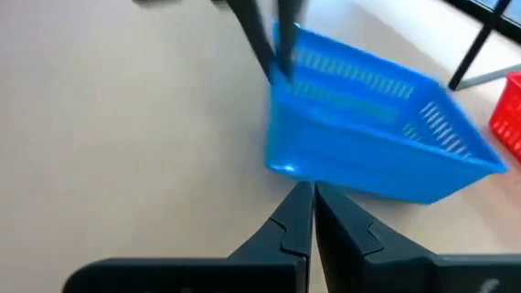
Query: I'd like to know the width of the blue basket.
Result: 137 millimeters
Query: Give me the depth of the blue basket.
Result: 169 millimeters
